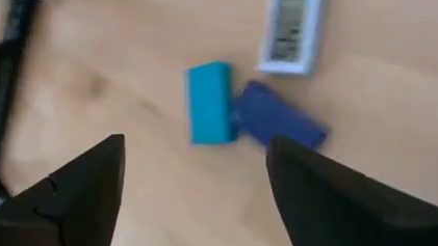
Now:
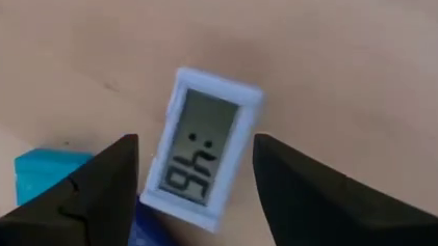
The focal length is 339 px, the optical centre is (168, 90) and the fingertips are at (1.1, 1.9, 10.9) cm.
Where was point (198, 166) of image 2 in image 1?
[291, 39]
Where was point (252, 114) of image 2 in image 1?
out of view
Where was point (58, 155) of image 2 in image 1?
[211, 62]
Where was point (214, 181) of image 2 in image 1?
[301, 44]
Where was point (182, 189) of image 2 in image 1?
[283, 57]
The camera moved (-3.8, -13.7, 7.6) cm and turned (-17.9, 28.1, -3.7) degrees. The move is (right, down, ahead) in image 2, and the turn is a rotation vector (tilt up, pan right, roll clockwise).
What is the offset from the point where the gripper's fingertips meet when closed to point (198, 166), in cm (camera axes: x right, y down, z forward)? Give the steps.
Same point in image 1: (291, 39)
Lens distortion: small
With the camera's turn undone = (291, 39) rotated by (17.9, -28.1, 3.7) degrees = (128, -71)
Parallax in y = -71 - 166 = -237 px
Pixels from centre = -71 - 90 = -161 px
Depth = (focal length · move down - pixels from centre · move ahead) / parallax = (339 · (-13.7) - (-161) · 7.6) / (-237) = (-4644.3 - (-1223.6)) / (-237) = -3420.7 / (-237) = 14.4 cm
Right of the camera = (x - centre x) · depth / focal length = (198 - 168) · 14.4 / 339 = 1.3 cm
Down from the camera = (y - centre y) · depth / focal length = (166 - 90) · 14.4 / 339 = 3.2 cm
From the fingertips = (right, down, depth) - fingertips = (1.3, 3.2, 14.4) - (1.1, 1.9, 10.9) = (0.2, 1.3, 3.5) cm
Would the fingertips close on that exact spot? no
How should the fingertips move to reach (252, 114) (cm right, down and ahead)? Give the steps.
Same point in image 1: out of view, so can't triangulate
Estimated depth ≈ 13.6 cm
Right of the camera = (x - centre x) · depth / focal length = (252 - 168) · 13.6 / 339 = 3.4 cm
Down from the camera = (y - centre y) · depth / focal length = (114 - 90) · 13.6 / 339 = 1.0 cm
From the fingertips = (right, down, depth) - fingertips = (3.4, 1.0, 13.6) - (1.1, 1.9, 10.9) = (2.3, -0.9, 2.7) cm
Would the fingertips close on that exact spot? no
